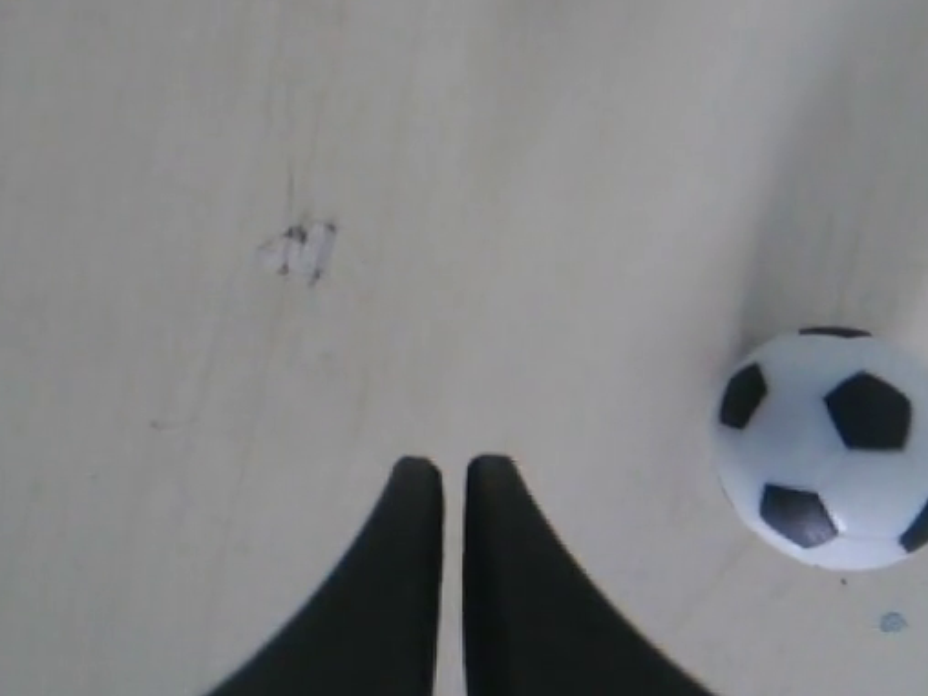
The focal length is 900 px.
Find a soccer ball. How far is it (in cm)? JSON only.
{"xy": [843, 450], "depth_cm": 12.2}
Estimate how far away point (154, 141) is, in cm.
13.6
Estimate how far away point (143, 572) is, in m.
0.150
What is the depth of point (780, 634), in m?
0.164
